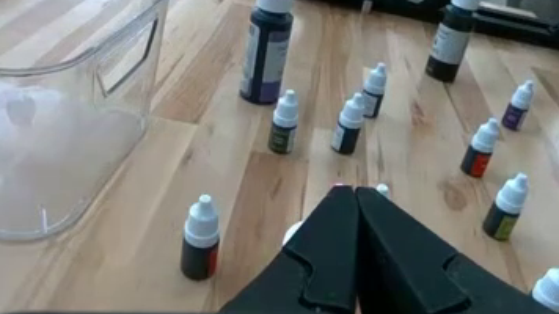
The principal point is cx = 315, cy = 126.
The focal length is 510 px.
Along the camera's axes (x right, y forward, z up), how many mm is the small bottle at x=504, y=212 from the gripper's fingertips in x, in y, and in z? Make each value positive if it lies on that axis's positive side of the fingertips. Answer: [114, 222, -38]
